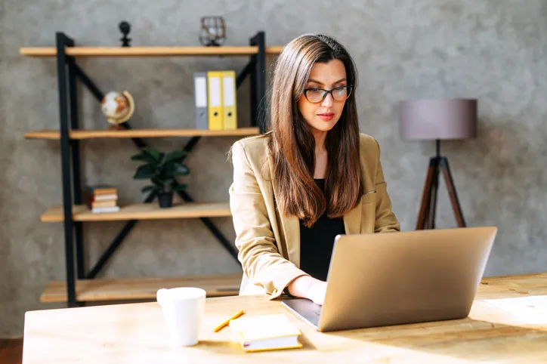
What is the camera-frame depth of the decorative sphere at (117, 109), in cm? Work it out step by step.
Edge pixels: (117, 91), (117, 124)
Physical size across the line of sight ≈ 18.0 cm
Apparent size = 124 − 91 = 33 px
Focal length ≈ 610 px
Distance from the camera = focal length × physical size ÷ apparent size = 610 × 18.0 ÷ 33 = 332.7 cm
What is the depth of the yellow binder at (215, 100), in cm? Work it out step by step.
Edge pixels: (214, 71), (215, 130)
Physical size across the line of sight ≈ 31.8 cm
Apparent size = √((215 − 214)² + (130 − 71)²) = 59 px
Distance from the camera = focal length × physical size ÷ apparent size = 610 × 31.8 ÷ 59 = 328.8 cm
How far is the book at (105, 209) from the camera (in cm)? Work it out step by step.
Edge pixels: (91, 210), (120, 208)
Physical size across the line of sight ≈ 15.4 cm
Apparent size = √((120 − 91)² + (210 − 208)²) = 29 px
Distance from the camera = focal length × physical size ÷ apparent size = 610 × 15.4 ÷ 29 = 323.9 cm
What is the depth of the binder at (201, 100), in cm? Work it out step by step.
Edge pixels: (199, 72), (201, 129)
Physical size across the line of sight ≈ 30.7 cm
Apparent size = √((201 − 199)² + (129 − 72)²) = 57 px
Distance from the camera = focal length × physical size ÷ apparent size = 610 × 30.7 ÷ 57 = 328.5 cm
